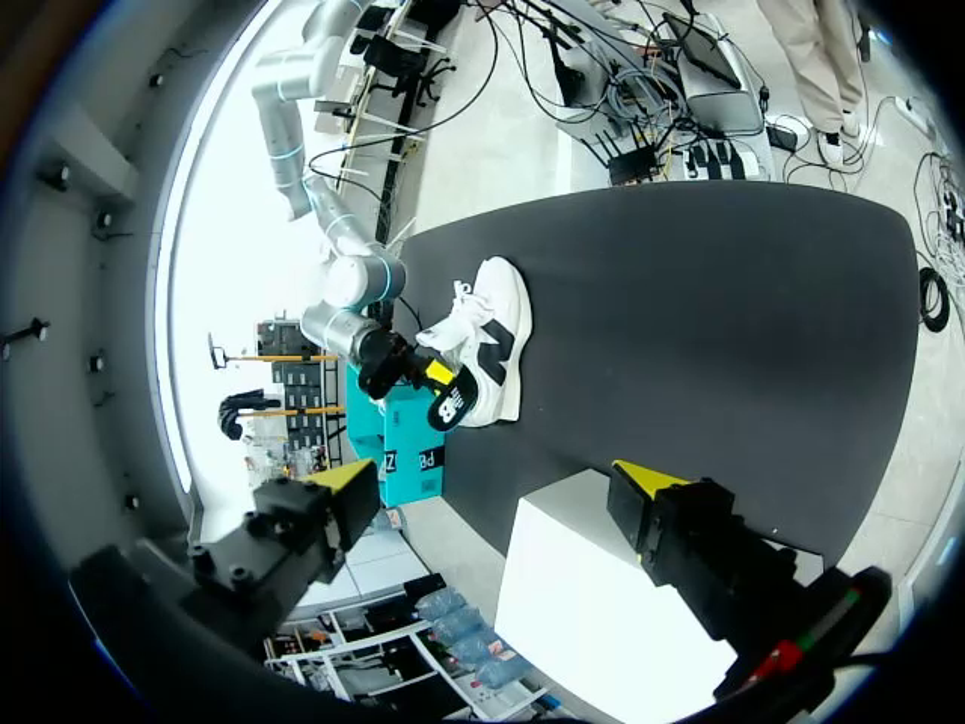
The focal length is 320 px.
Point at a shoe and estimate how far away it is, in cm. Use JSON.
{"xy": [487, 328], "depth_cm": 50.0}
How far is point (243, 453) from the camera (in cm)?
265.1
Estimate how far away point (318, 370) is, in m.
2.737
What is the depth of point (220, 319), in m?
2.325
